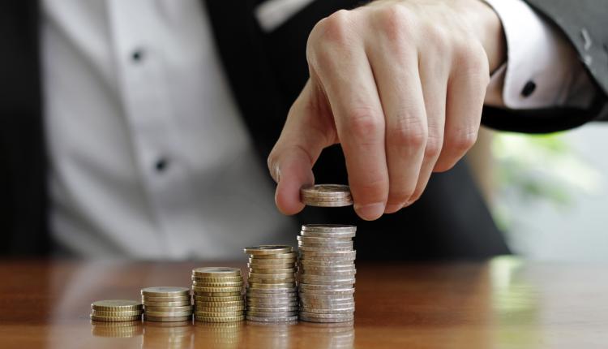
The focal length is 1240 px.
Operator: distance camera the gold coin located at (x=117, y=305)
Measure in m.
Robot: 0.573
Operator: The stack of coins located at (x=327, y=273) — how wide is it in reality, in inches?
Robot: 1.0
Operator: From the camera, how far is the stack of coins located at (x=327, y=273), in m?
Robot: 0.580
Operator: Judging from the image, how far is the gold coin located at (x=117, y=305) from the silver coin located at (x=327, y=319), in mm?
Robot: 97
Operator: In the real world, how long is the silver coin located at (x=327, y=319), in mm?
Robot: 25
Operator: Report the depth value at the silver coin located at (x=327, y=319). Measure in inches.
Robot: 22.5
